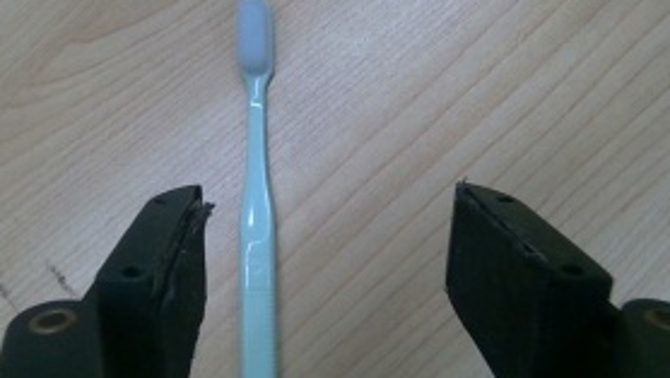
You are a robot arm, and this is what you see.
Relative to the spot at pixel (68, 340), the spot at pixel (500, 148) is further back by 12.9 cm.
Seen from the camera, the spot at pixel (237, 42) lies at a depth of 18.0 cm.
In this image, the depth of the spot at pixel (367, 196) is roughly 18.8 cm.
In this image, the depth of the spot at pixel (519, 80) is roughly 19.0 cm.
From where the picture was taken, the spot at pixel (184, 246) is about 8.2 cm away.
